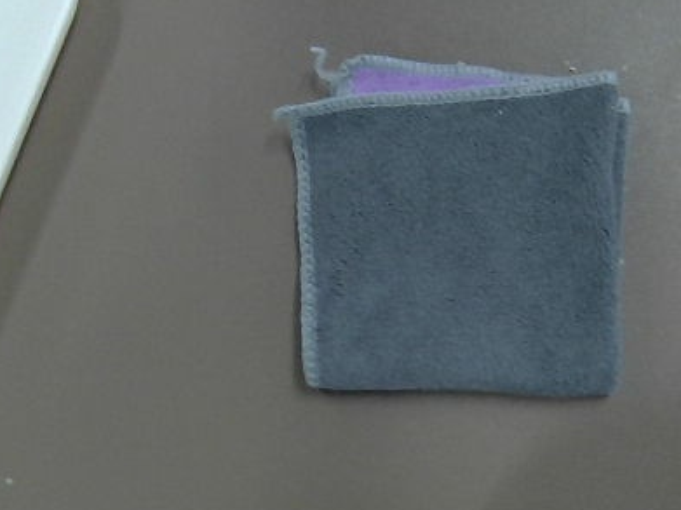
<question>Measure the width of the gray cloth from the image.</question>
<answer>approximately 12.4cm</answer>
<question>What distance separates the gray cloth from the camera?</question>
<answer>approximately 31.4cm</answer>
